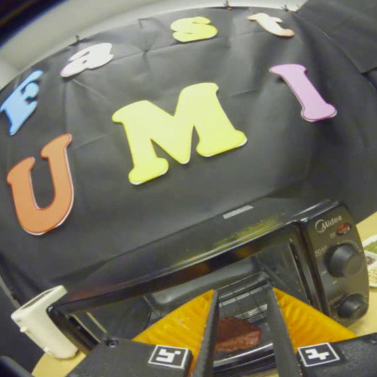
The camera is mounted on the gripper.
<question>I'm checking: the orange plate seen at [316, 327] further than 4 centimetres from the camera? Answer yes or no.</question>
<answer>Yes.</answer>
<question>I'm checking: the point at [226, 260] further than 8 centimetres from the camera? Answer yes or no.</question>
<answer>Yes.</answer>
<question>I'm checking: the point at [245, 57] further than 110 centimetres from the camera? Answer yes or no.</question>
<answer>No.</answer>
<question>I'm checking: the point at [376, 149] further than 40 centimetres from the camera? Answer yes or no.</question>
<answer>Yes.</answer>
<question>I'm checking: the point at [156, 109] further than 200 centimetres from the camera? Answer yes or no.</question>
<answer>No.</answer>
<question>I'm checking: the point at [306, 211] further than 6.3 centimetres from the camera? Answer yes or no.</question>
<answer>Yes.</answer>
